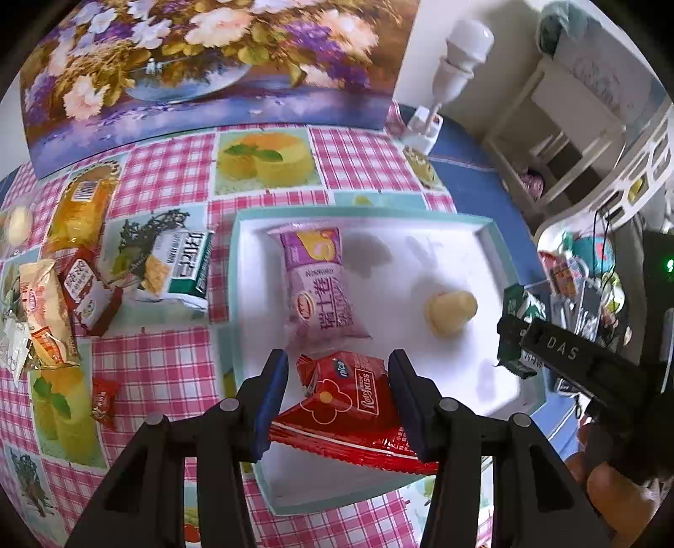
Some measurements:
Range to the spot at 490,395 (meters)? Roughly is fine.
0.22 meters.

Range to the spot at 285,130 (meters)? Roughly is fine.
0.29 meters.

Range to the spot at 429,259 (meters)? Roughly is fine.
0.26 meters.

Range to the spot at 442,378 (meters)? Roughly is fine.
0.21 meters.

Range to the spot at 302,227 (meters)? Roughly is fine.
0.20 meters.

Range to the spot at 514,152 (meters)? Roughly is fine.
0.48 meters.

